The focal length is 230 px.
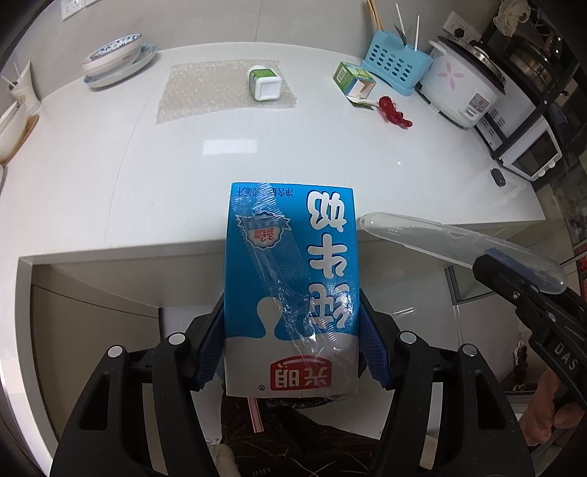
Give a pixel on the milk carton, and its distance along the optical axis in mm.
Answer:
(291, 278), 101 mm

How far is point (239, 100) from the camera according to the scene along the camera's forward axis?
0.973 ft

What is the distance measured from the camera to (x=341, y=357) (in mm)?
94

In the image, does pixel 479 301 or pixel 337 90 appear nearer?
pixel 337 90

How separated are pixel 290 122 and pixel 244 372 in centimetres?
31.0

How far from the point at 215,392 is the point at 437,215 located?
1.076 meters

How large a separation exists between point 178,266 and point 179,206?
15.2cm

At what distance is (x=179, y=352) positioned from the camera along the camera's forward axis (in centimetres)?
6.8

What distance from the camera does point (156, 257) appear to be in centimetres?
22.0

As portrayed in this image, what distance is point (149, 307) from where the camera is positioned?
2.369ft

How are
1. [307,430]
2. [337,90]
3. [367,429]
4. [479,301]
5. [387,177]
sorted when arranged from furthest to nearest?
[479,301] > [367,429] > [307,430] > [337,90] > [387,177]

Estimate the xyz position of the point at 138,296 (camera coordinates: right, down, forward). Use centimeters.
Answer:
(-45.7, 16.5, 54.7)

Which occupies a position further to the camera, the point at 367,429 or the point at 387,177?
the point at 367,429

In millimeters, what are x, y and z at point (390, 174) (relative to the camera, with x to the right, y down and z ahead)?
(143, -96, 295)

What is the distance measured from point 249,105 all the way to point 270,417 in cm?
68.1

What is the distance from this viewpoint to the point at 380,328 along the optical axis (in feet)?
0.267

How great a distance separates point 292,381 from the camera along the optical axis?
8.9 cm

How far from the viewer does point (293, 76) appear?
1.170 ft
